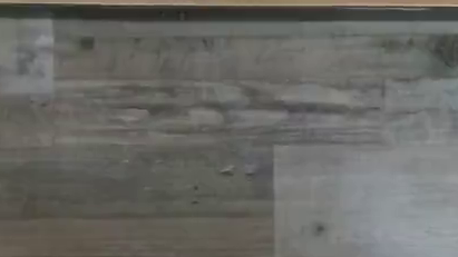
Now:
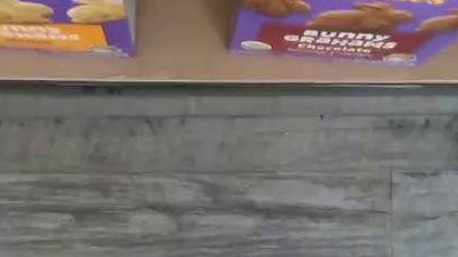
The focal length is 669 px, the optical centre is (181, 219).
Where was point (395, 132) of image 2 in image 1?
[387, 48]
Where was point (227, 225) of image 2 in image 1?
[262, 118]
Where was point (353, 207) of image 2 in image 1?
[356, 104]
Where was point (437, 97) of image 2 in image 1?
[419, 22]
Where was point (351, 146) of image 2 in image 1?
[355, 58]
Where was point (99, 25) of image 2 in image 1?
out of view
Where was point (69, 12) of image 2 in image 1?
out of view
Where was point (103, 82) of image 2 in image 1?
[175, 7]
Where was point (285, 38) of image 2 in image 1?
out of view
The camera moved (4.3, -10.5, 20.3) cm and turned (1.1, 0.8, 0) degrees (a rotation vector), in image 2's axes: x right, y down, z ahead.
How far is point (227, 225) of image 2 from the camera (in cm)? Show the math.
In image 1: (262, 118)
Lens distortion: small
Without the rotation = (262, 118) rotated by (-1.1, -0.8, 0) degrees = (252, 131)
Parallax in y = 131 - 225 = -94 px
Pixels from centre = 131 - 219 = -88 px
Depth = (focal length · move down - pixels from centre · move ahead) / parallax = (669 · (-10.5) - (-88) · 20.3) / (-94) = (-7024.5 - (-1786.4)) / (-94) = -5238.1 / (-94) = 55.7 cm
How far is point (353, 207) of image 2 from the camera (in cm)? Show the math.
In image 1: (356, 104)
Lens distortion: small
Without the rotation = (356, 104) rotated by (-1.1, -0.8, 0) degrees = (346, 118)
Parallax in y = 118 - 207 = -89 px
Pixels from centre = 118 - 219 = -101 px
Depth = (focal length · move down - pixels from centre · move ahead) / parallax = (669 · (-10.5) - (-101) · 20.3) / (-89) = (-7024.5 - (-2050.3)) / (-89) = -4974.2 / (-89) = 55.9 cm
